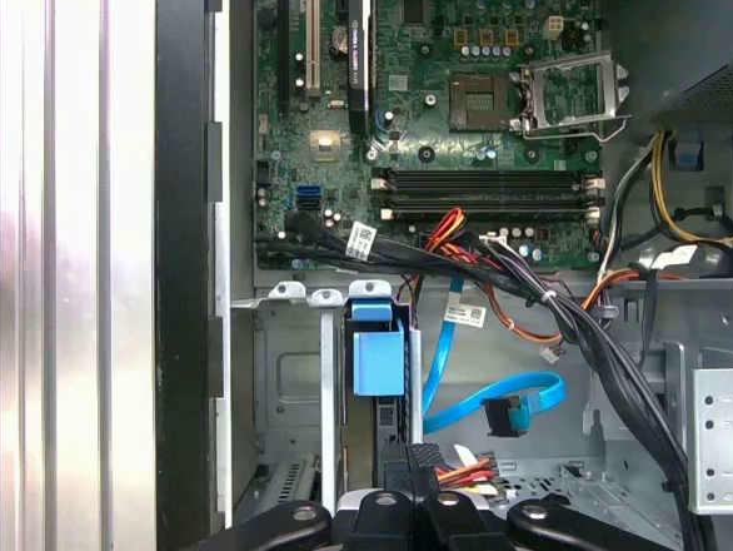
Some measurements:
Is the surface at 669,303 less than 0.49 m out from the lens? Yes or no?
Yes
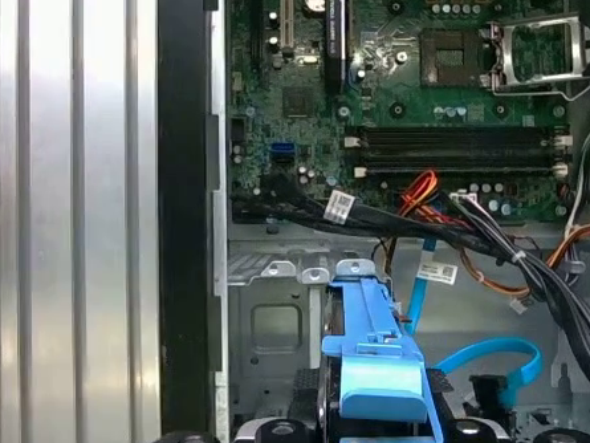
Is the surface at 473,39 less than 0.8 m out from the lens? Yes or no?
Yes
